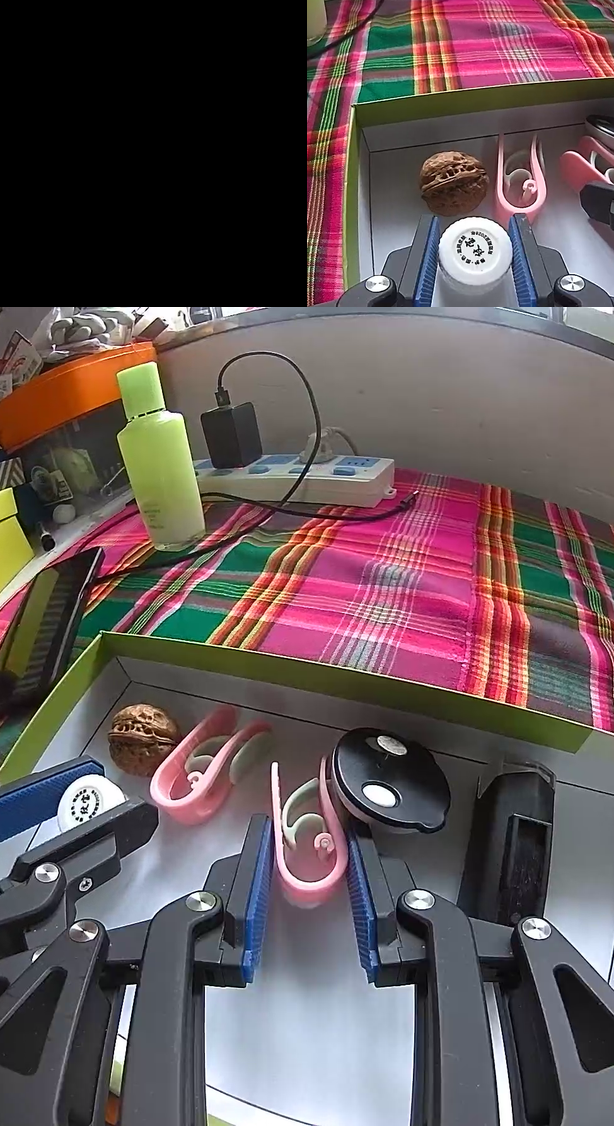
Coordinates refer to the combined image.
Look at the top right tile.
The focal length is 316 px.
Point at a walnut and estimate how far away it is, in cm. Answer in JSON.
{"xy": [455, 182], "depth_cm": 12.7}
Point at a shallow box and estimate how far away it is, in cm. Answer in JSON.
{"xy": [453, 100], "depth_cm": 14.8}
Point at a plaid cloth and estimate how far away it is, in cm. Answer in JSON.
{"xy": [473, 26], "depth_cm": 24.9}
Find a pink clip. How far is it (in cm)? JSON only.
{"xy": [520, 177], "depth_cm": 14.0}
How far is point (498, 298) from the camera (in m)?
0.118
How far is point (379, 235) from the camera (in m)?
0.133
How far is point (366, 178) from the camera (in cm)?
14.4
